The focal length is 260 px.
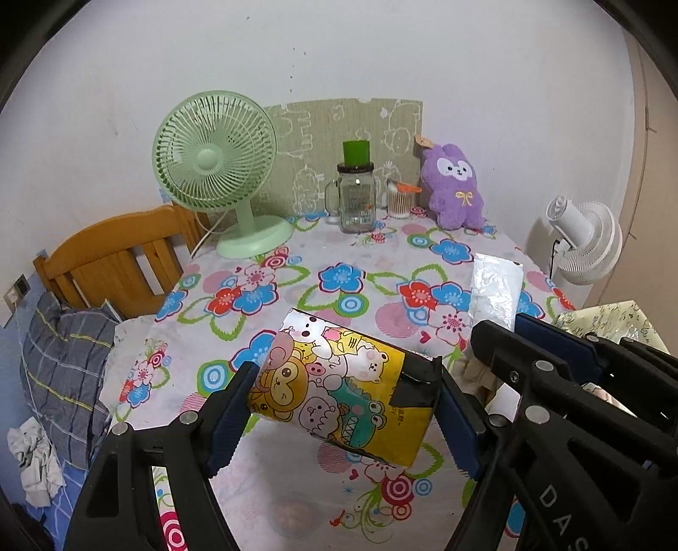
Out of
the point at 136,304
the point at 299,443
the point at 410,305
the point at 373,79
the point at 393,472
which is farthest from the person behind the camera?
the point at 136,304

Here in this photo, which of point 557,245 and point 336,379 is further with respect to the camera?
point 557,245

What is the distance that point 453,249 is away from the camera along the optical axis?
464mm

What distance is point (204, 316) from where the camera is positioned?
0.359 metres

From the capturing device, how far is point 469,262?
1.398 feet

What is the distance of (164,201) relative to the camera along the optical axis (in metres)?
0.547

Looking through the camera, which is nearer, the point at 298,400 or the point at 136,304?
the point at 298,400

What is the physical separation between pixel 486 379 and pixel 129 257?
894mm

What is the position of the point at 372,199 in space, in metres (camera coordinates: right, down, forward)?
(0.060, -0.190, 0.487)

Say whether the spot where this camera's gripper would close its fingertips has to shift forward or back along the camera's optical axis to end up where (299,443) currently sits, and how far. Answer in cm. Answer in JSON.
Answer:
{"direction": "forward", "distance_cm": 8.6}

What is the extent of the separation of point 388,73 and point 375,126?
0.144m

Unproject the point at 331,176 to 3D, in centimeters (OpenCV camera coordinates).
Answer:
(-2.6, -28.9, 58.4)

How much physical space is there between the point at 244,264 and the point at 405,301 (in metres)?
0.302

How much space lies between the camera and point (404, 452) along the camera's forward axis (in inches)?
3.32

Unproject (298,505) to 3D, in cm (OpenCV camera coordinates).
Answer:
(-3.7, 17.9, 16.9)

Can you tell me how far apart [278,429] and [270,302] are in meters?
0.197

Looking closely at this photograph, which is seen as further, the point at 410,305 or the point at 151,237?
the point at 151,237

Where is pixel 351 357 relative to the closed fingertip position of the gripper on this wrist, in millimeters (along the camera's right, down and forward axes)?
(4, -10, -27)

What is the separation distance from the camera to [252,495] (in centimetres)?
17.4

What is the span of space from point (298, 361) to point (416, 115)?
63.4 cm

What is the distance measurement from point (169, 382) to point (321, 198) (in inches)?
20.73

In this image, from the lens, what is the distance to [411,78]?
432mm

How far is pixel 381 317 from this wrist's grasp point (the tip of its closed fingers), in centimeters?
21.5

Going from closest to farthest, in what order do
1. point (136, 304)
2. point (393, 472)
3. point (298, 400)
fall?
point (298, 400)
point (393, 472)
point (136, 304)

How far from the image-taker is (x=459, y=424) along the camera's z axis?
0.074 meters

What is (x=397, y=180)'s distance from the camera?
1.976 ft

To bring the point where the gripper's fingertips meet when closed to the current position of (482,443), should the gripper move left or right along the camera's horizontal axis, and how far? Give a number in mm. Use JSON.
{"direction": "right", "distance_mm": 42}
